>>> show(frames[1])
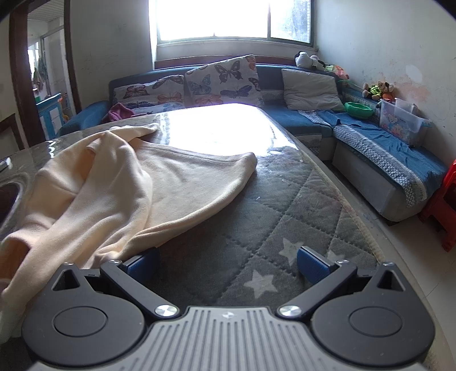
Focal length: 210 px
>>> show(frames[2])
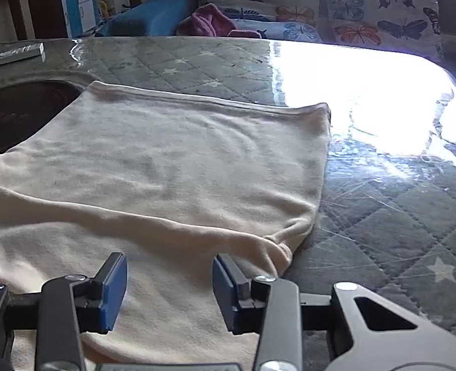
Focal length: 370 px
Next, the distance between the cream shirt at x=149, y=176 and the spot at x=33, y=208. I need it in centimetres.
9.0 cm
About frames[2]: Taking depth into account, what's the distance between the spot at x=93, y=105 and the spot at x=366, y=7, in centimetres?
159.9 cm
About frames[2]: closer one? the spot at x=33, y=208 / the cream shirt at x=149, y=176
the spot at x=33, y=208
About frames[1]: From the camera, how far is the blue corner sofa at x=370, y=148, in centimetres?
105.4 cm
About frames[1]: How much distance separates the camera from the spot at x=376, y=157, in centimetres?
100.6 cm
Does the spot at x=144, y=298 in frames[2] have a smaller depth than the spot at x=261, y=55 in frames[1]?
yes
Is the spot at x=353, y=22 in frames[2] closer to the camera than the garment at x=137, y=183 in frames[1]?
no
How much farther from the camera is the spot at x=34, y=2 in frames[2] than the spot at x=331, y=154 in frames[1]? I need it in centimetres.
61.3 cm
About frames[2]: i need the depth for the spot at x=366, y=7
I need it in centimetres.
153.3 cm
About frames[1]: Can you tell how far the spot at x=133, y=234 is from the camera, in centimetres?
15.0 cm
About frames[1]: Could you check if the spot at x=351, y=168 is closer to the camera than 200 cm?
yes
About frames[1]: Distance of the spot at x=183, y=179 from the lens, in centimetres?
23.2 cm
